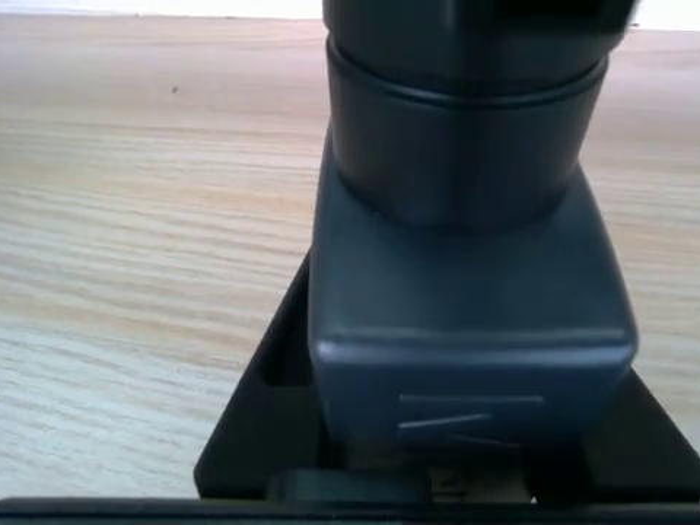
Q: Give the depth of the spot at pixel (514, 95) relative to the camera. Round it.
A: roughly 5 cm
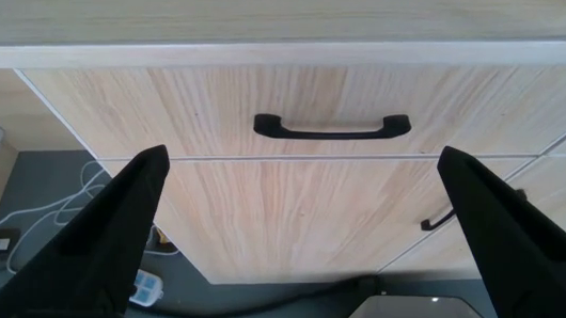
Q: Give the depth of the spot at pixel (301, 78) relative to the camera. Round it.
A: roughly 24 cm
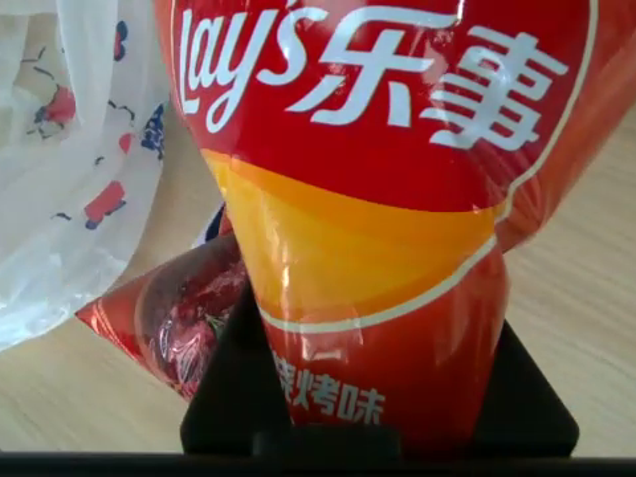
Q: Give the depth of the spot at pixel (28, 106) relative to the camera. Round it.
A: roughly 32 cm
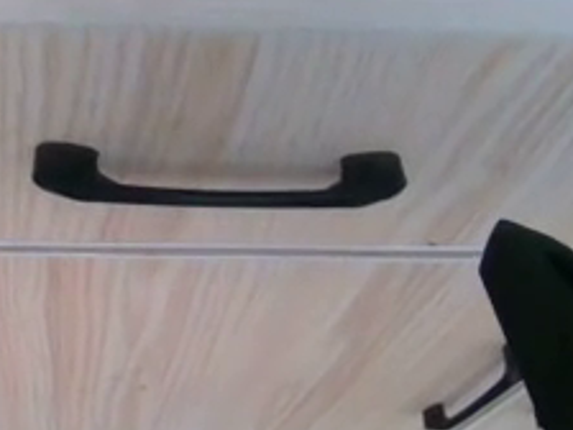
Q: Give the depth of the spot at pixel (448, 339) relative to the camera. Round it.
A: roughly 45 cm
